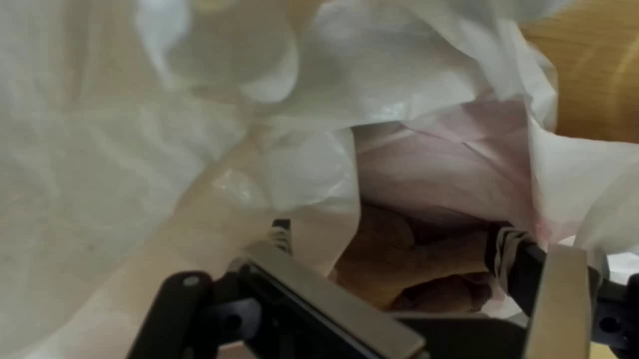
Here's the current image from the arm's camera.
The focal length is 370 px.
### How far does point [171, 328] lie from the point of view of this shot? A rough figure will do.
Roughly 9 cm.

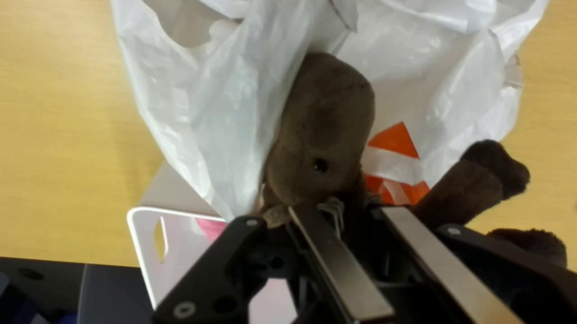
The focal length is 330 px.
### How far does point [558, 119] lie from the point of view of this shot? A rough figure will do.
Roughly 42 cm.

